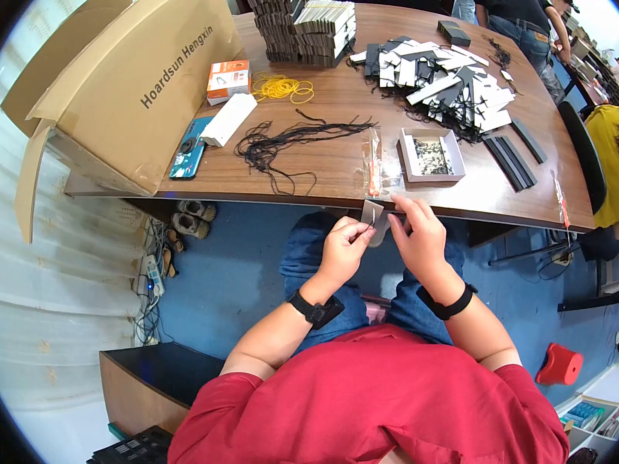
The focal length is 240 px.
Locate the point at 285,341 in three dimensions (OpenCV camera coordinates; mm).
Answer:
(-40, 177, 357)

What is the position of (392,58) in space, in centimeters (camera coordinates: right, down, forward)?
(18.5, -39.9, 41.8)

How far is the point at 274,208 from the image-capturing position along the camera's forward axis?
1227 mm

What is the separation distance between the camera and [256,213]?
1.23 metres

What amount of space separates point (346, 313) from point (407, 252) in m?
0.23

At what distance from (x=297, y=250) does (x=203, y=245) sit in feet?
2.86

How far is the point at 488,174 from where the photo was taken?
35.4cm

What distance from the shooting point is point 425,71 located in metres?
0.39

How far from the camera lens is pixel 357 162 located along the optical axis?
39.3 cm

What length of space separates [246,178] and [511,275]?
1.36 m

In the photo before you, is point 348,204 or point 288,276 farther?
point 288,276

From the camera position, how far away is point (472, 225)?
996mm

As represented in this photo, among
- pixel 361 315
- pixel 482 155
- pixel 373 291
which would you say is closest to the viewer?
pixel 482 155

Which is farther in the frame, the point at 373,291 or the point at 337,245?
the point at 373,291

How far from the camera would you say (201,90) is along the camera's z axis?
0.47 metres

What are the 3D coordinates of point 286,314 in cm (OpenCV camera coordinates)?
(-3.8, 13.2, 36.6)

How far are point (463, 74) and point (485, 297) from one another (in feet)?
3.64

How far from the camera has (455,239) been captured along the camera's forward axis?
3.512 ft

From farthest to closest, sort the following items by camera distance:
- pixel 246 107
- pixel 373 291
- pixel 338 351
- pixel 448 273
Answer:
1. pixel 373 291
2. pixel 246 107
3. pixel 448 273
4. pixel 338 351

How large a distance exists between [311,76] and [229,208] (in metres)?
0.93

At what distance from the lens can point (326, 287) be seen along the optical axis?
1.205 ft

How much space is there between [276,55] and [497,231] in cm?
121.4
